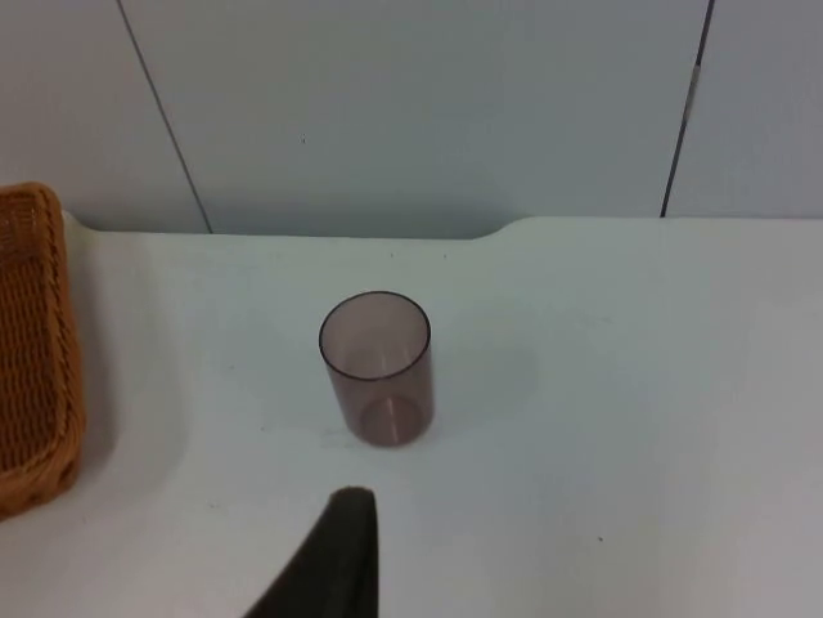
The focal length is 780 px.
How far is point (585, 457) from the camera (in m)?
0.53
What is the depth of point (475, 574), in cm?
48.0
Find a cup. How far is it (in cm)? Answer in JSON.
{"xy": [376, 335], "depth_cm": 52.8}
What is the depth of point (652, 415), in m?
0.54
